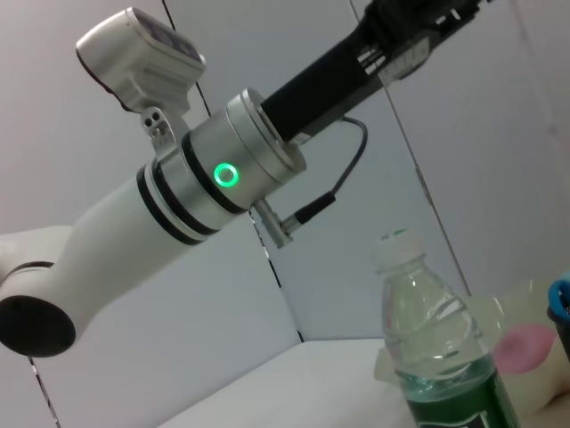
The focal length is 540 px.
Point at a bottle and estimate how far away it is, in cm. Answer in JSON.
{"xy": [450, 382], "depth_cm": 32.0}
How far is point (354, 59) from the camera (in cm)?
30.5
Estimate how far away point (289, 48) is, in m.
0.735
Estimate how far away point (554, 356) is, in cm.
40.8
